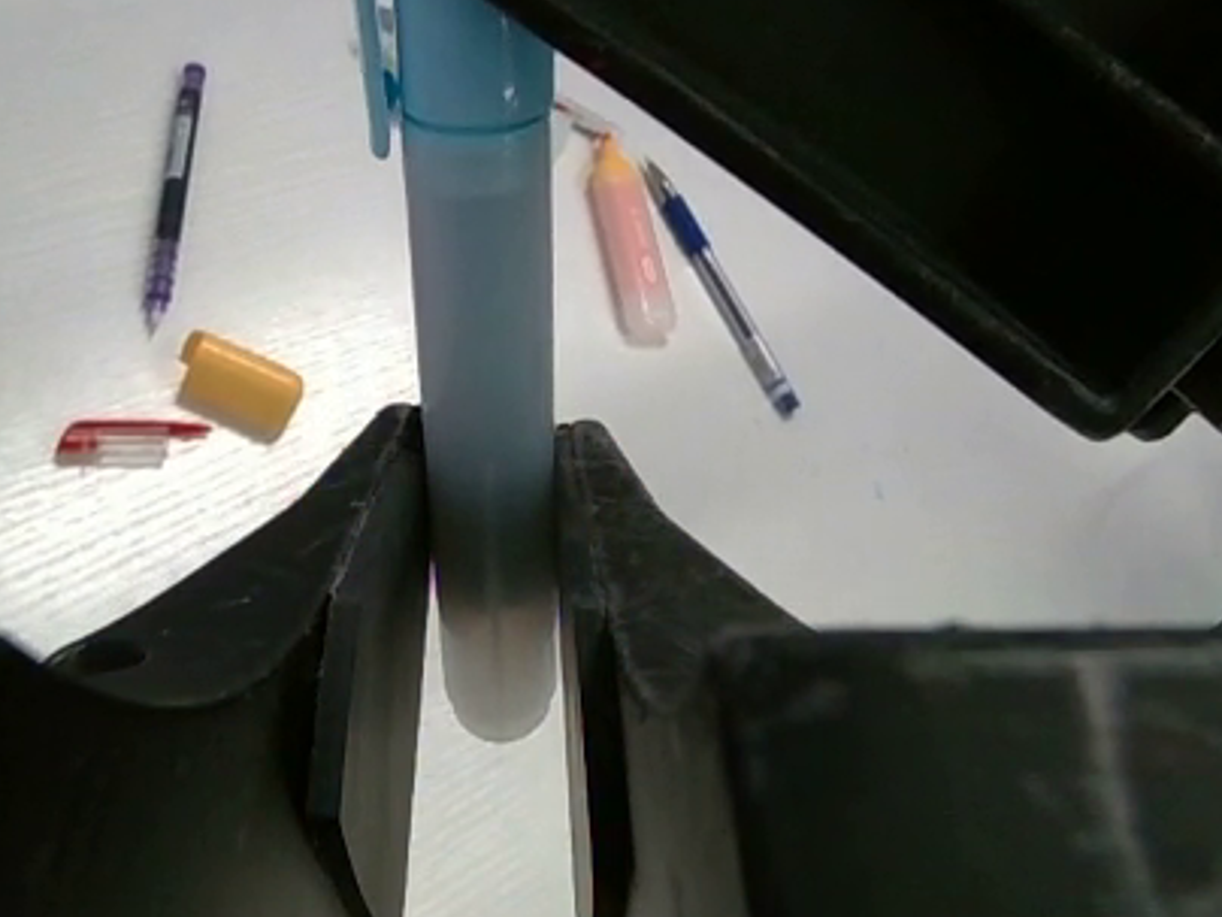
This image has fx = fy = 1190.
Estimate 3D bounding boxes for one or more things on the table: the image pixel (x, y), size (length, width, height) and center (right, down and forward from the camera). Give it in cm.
- orange cylindrical cap: [237, 388]; [4.3, 2.0, 1.7]; [-13.3, -2.4, 41.1] cm

